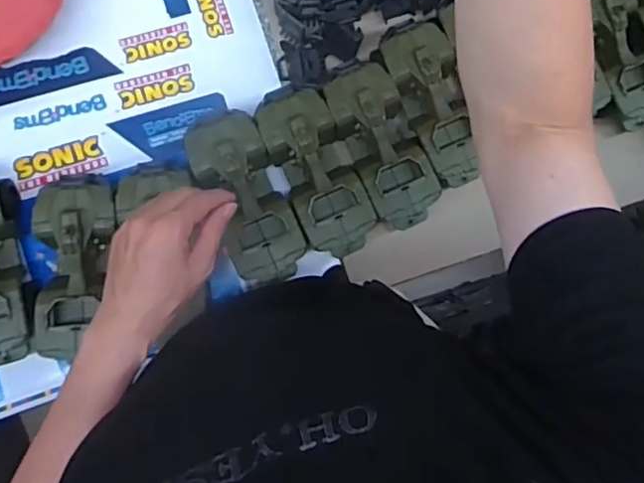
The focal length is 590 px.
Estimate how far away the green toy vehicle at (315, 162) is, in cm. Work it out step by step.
Endpoints: (279, 89), (353, 252)
Real size ≈ 20.2 cm
Size in pixels = √((353 − 279)² + (252 − 89)²) = 179 px
Depth = focal length × real size ÷ size in pixels = 590 × 20.2 ÷ 179 = 66.6 cm
